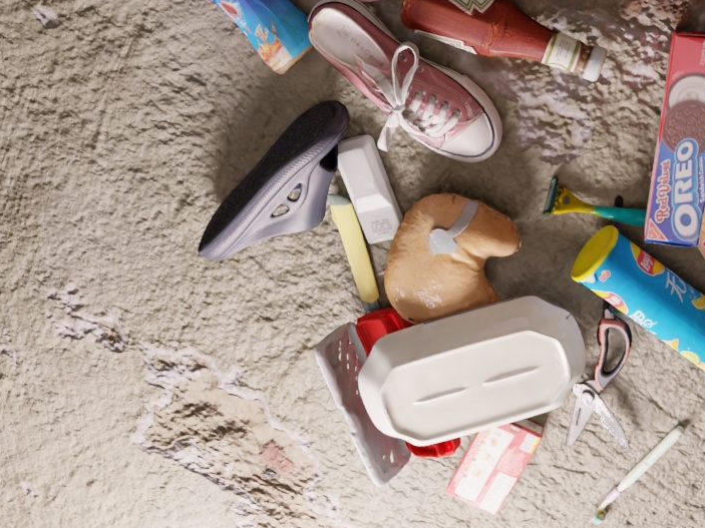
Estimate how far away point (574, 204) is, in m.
0.976
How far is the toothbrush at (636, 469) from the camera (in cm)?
116.7
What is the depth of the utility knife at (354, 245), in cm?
109.6
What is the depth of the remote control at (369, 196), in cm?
104.5
